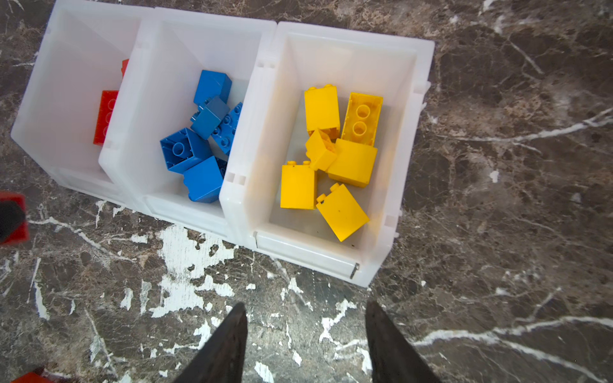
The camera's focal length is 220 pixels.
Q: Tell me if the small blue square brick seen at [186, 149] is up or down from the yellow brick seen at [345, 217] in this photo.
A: up
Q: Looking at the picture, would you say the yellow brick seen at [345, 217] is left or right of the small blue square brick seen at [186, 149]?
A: right
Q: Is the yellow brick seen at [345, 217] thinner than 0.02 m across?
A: no
